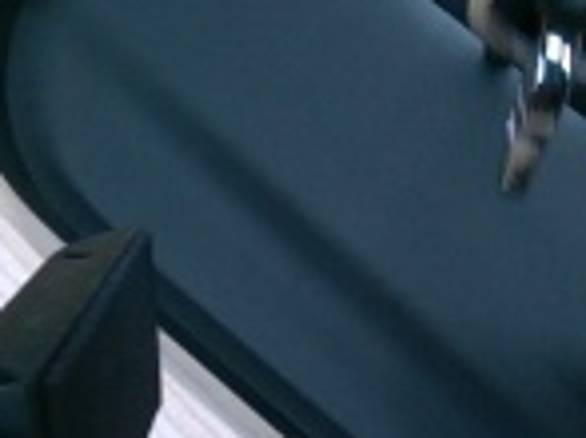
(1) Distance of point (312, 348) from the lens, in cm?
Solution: 28.6 cm
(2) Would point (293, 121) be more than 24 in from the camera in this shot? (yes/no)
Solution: No
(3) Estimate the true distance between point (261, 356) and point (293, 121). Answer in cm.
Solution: 8.1 cm
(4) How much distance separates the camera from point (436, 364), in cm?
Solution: 27.9 cm
